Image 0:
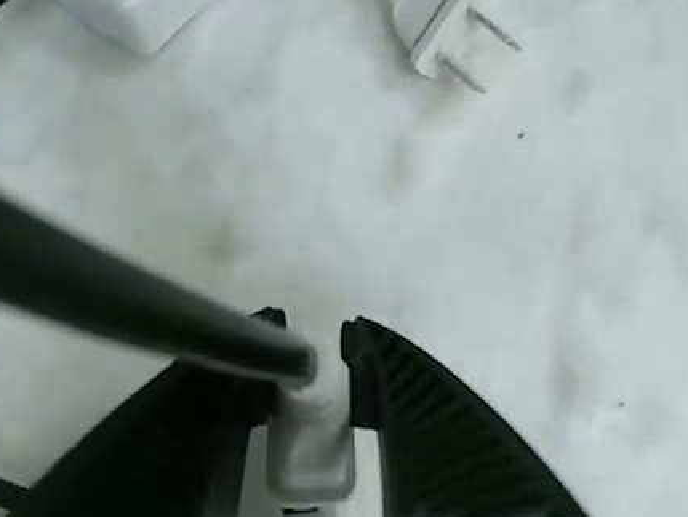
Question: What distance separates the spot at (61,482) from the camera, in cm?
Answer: 9.0 cm

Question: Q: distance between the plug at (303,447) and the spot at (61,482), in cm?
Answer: 4.2 cm

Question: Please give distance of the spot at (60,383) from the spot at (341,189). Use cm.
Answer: 8.2 cm

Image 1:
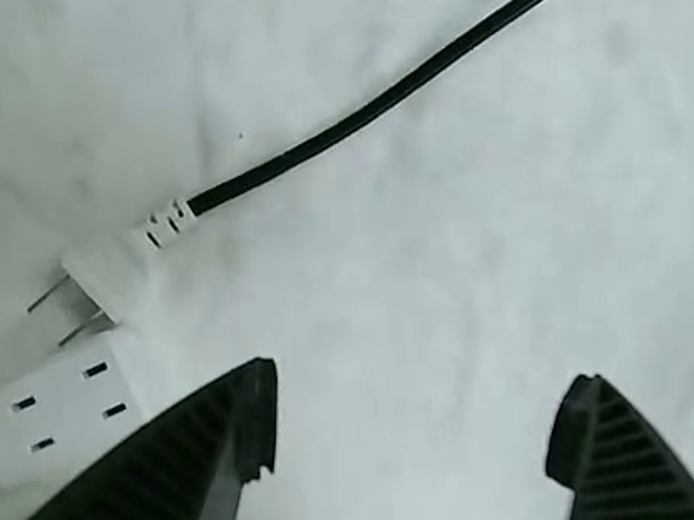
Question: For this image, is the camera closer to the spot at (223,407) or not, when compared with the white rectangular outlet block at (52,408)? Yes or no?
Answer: yes

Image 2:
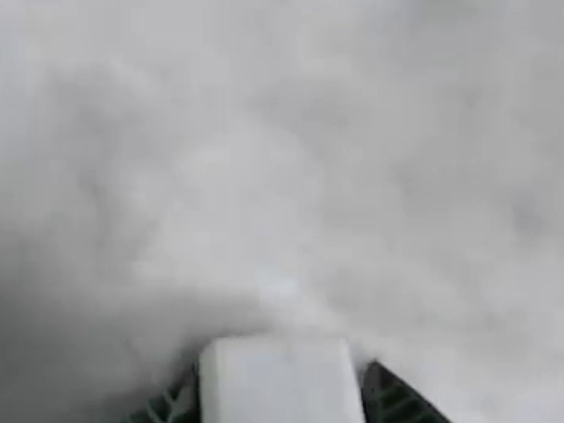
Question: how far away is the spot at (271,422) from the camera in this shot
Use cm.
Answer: 10.5 cm

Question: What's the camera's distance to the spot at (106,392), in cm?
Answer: 12.8 cm

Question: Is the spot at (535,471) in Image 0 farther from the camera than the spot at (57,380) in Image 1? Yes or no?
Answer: no

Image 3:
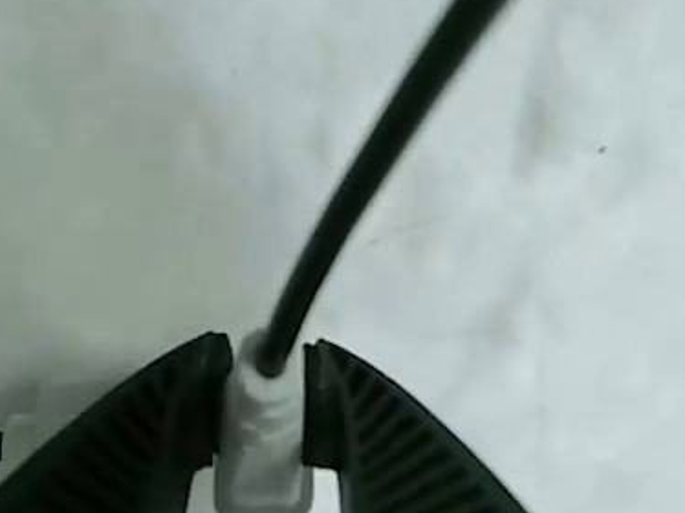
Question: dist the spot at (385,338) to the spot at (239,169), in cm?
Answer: 4.0 cm

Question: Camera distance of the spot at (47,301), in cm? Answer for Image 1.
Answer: 21.4 cm

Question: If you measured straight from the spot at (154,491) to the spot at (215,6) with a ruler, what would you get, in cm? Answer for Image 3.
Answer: 8.1 cm

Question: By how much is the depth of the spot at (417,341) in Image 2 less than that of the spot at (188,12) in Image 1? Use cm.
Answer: 8.2 cm

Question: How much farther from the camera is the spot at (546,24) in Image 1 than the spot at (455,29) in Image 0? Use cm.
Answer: 3.8 cm

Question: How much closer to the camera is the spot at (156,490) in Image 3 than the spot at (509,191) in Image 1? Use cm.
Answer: 11.3 cm

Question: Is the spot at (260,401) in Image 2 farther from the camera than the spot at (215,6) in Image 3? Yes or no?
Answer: no

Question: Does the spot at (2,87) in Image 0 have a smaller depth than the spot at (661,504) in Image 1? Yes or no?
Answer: no

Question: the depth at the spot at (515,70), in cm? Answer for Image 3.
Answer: 14.2 cm

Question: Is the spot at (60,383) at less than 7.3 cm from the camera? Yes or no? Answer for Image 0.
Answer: no

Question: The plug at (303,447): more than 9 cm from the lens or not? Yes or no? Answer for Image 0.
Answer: yes

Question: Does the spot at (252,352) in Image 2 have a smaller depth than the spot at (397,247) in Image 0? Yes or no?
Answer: yes

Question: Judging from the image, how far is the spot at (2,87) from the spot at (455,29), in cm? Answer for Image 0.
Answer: 12.8 cm

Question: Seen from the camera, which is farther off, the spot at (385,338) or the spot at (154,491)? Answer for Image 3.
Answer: the spot at (385,338)

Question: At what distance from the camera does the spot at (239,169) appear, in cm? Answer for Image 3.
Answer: 14.4 cm

